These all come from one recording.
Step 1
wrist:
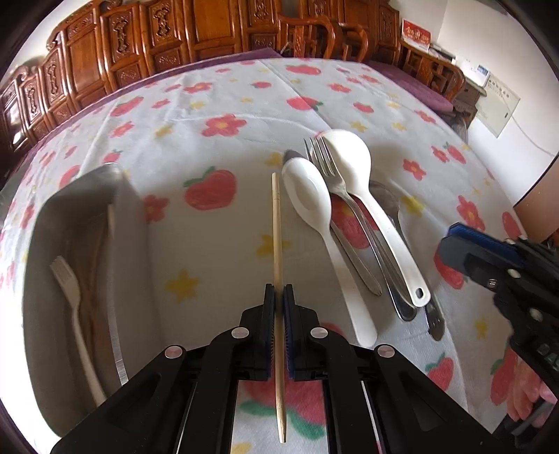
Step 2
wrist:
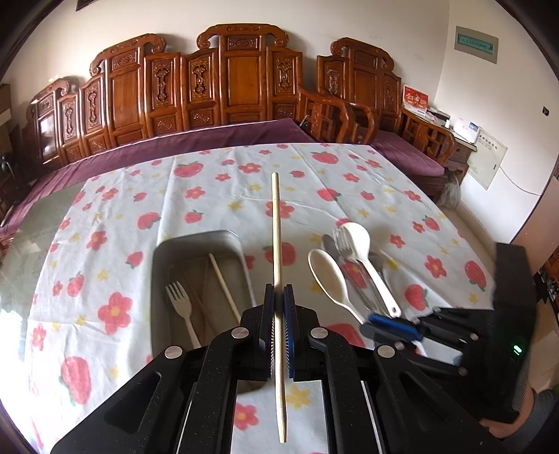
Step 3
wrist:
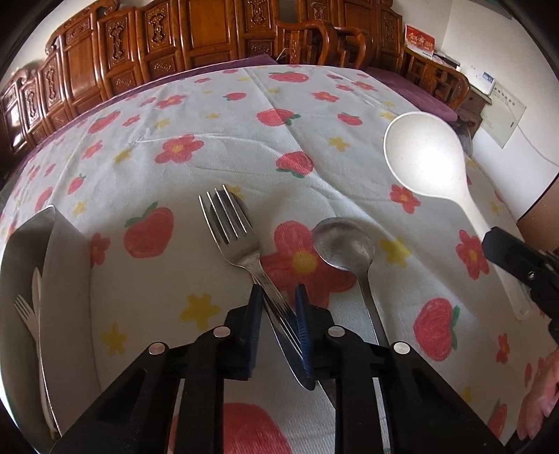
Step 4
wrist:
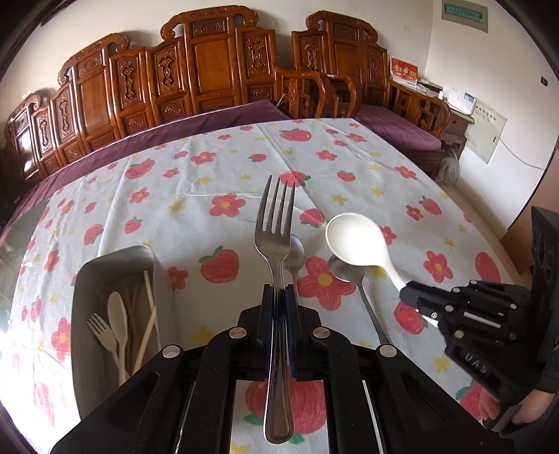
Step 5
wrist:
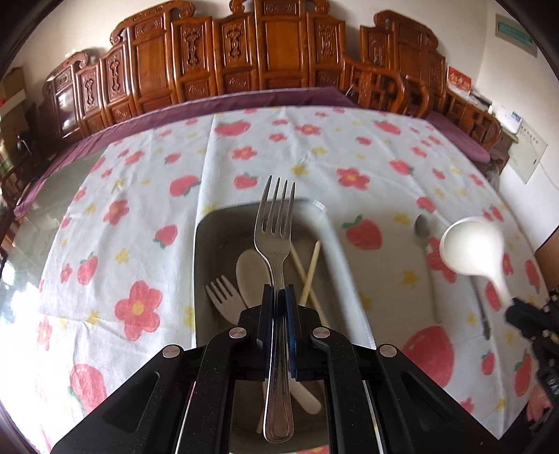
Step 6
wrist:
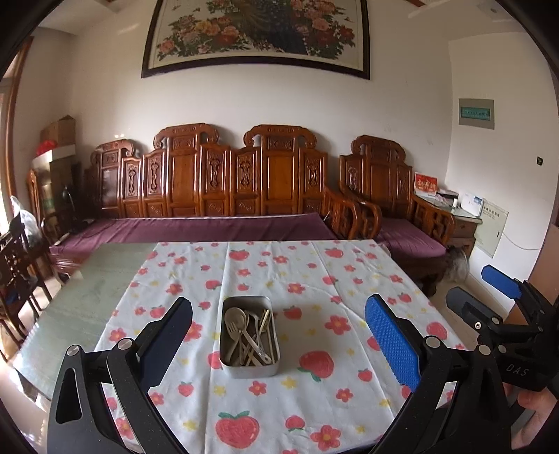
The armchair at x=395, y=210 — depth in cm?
Approximately 161.8 centimeters.
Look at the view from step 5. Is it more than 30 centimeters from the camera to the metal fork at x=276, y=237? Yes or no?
No.
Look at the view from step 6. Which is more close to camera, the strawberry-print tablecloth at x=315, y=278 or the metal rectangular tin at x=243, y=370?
The metal rectangular tin.
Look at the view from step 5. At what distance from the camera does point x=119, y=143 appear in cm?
Approximately 43.6 centimeters.
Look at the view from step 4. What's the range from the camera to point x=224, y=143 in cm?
Approximately 45.6 centimeters.
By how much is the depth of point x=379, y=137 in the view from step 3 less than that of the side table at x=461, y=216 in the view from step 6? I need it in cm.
99.4 centimeters.
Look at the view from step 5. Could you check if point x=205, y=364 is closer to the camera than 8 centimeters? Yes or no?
Yes.
